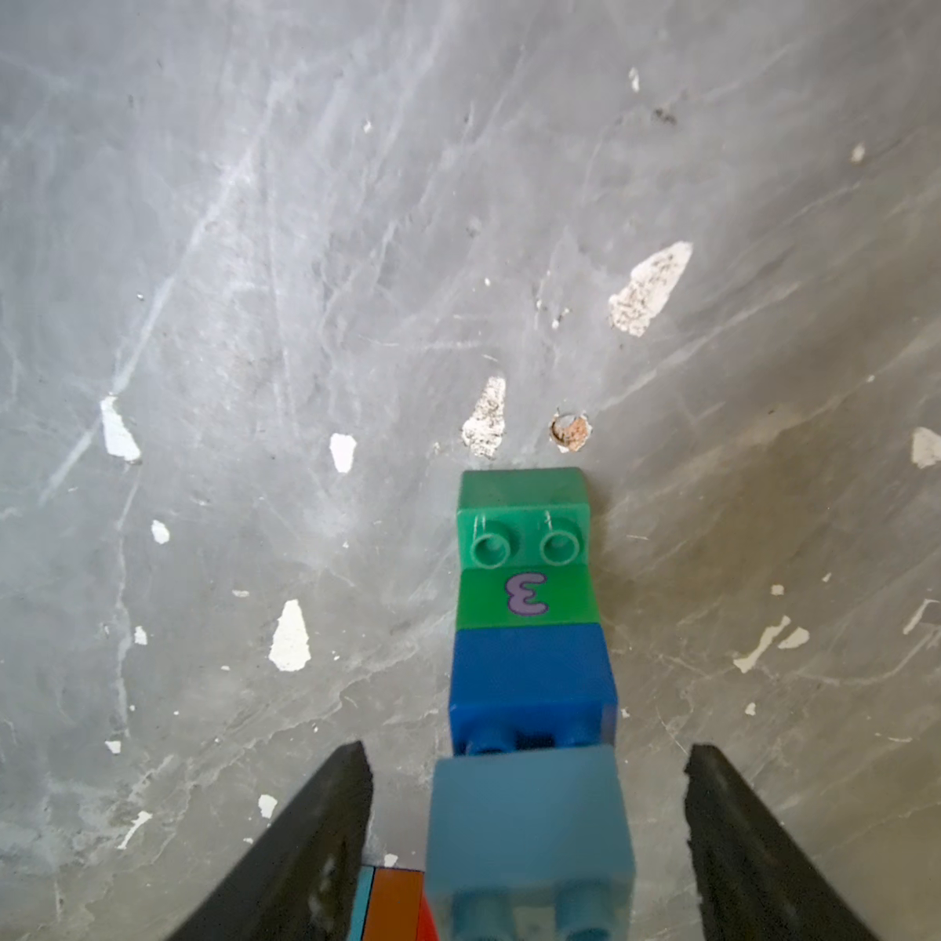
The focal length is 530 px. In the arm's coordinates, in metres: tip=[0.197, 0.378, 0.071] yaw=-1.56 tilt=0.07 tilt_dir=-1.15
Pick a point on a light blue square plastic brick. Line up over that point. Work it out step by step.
Light blue square plastic brick: at (526, 822)
Spot straight below the gripper: (520, 775)
Error right in the picture ≈ 0.000 m
Error up in the picture ≈ 0.000 m
Picture right, in the arm's axes = (cos(yaw), sin(yaw)) = (cos(-1.56), sin(-1.56)) = (0.011, -1.000)
Picture up, in the arm's axes = (-sin(yaw), cos(yaw)) = (1.000, 0.011)
Move = error right * picture right + error up * picture up = 0.000 * (0.011, -1.000) + 0.000 * (1.000, 0.011) = (0.000, 0.000) m
New position = tip + move = (0.197, 0.378) + (0.000, 0.000) = (0.197, 0.378) m
Length of the move = sqrt(0.000^2 + 0.000^2) = 0.000 m
Lined up before moving (within 0.02 m)? 0.000 < 0.02, so yes
